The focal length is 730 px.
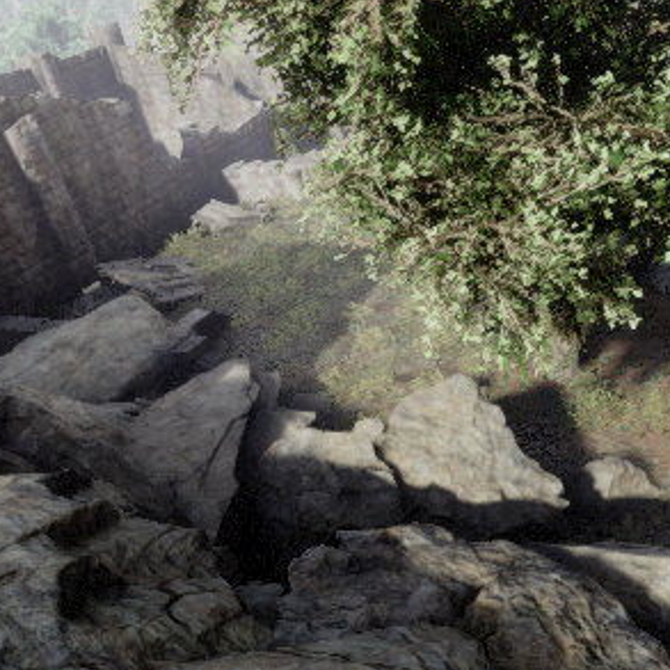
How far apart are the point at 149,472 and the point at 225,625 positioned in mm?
7659

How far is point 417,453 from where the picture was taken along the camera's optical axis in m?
11.4

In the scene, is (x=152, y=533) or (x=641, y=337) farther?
(x=641, y=337)

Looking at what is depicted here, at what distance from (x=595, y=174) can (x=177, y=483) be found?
28.7 ft

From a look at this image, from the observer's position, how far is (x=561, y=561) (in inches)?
293

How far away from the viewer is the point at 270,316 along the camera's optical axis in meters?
22.9

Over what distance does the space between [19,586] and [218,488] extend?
22.9ft

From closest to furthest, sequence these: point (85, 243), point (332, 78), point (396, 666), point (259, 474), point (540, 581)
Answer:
point (396, 666) → point (540, 581) → point (332, 78) → point (259, 474) → point (85, 243)

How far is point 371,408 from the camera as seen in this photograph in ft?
54.1

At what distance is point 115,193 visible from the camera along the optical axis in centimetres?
3171

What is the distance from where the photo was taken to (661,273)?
17.9 m

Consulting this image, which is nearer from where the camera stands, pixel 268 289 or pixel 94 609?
pixel 94 609

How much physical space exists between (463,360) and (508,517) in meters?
6.99

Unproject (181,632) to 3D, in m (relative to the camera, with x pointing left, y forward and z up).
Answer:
(1.18, 5.38, -2.30)

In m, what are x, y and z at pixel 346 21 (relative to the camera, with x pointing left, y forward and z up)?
(-0.12, 7.57, 2.97)

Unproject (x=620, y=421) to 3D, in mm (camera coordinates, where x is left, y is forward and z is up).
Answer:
(-5338, 13445, -1681)

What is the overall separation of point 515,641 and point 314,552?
260 centimetres

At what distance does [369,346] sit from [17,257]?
631 inches

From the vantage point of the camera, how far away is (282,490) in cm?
1231

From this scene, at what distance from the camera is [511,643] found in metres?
5.61

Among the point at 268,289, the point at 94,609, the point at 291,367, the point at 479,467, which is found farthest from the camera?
the point at 268,289

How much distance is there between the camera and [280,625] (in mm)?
5969

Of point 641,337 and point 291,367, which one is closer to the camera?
point 641,337
